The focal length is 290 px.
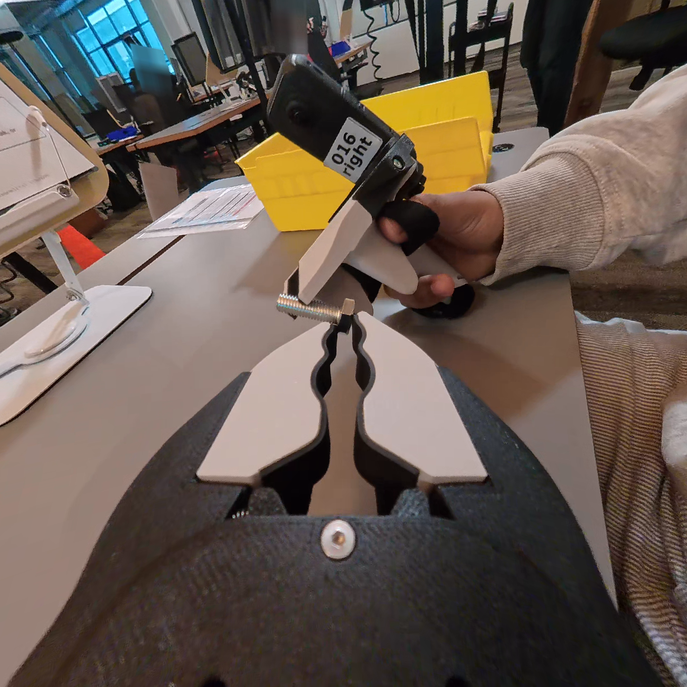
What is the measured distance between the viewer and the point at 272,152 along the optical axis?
425 mm

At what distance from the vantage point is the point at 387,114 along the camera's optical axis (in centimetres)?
43.5

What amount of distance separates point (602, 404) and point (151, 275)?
574mm

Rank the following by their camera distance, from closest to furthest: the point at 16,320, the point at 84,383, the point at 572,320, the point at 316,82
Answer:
1. the point at 316,82
2. the point at 572,320
3. the point at 84,383
4. the point at 16,320

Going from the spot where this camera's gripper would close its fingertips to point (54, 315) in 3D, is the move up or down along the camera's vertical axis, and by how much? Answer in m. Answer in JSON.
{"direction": "up", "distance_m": 0.033}

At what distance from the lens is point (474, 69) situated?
1214 millimetres

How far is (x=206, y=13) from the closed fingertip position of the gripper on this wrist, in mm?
1133

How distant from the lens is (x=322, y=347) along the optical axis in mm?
107

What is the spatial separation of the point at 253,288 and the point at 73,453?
0.226m

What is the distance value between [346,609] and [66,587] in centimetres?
23.7

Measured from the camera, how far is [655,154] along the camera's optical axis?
19.4 cm

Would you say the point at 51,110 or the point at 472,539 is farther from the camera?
the point at 51,110

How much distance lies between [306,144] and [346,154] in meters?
0.031

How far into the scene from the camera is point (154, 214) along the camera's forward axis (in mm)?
2256

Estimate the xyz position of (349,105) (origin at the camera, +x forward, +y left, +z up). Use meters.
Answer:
(0.191, -0.004, 0.158)

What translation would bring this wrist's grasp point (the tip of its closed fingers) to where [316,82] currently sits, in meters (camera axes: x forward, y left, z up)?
(0.037, 0.016, 0.155)

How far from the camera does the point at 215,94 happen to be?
3185 mm

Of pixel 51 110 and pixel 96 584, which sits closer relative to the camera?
pixel 96 584

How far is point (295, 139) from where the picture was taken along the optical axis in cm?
21.0

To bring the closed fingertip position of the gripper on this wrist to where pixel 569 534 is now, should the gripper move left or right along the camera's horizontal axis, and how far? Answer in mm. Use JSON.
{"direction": "right", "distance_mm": 44}

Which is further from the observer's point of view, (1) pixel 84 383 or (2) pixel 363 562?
(1) pixel 84 383

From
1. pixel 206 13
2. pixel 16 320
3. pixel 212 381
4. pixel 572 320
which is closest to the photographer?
pixel 572 320

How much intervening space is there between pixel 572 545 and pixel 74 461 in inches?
12.85

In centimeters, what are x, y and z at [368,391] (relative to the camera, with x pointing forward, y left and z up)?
(8.6, -0.8, -1.4)

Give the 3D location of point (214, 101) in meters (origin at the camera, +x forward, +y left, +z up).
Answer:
(3.072, 1.375, 2.580)

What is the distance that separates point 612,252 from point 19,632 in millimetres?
455

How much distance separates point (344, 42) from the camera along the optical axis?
3566mm
